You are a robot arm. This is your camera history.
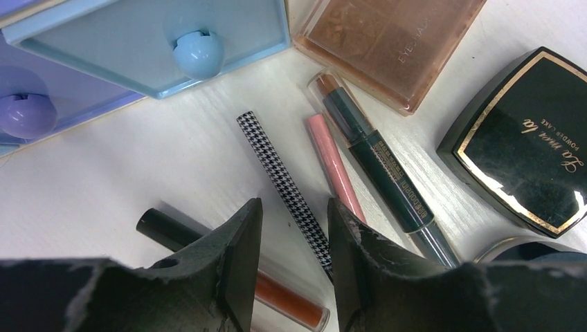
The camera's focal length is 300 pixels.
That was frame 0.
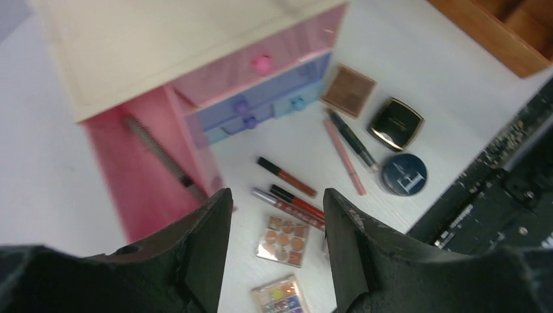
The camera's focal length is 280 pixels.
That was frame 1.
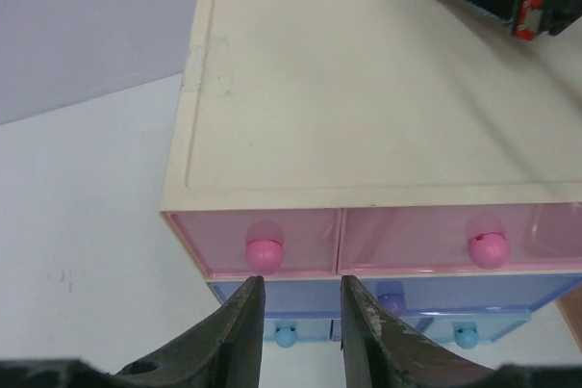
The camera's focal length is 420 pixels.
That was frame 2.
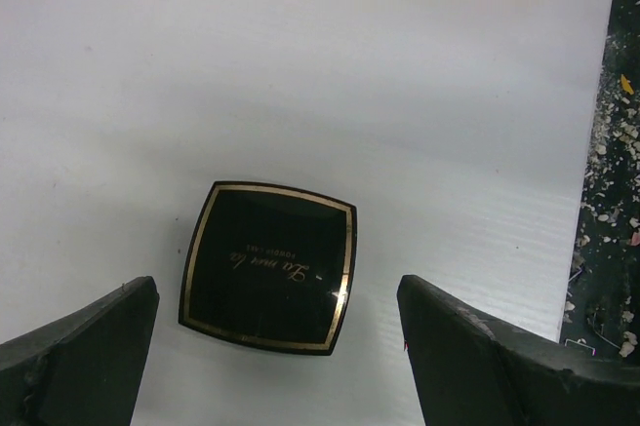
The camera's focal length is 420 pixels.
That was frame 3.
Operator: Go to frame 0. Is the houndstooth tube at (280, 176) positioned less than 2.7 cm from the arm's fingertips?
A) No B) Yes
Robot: B
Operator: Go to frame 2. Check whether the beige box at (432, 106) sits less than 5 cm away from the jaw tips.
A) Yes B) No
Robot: B
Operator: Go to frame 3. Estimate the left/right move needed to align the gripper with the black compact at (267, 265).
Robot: left 0.4 cm
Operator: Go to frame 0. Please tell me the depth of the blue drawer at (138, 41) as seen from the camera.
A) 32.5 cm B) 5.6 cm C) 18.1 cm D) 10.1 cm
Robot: D
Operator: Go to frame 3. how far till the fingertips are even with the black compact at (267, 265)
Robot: 1.6 cm
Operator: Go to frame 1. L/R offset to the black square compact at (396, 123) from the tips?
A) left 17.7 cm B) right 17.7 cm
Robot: B
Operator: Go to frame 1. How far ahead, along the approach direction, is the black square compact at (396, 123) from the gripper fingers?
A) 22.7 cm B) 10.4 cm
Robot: A
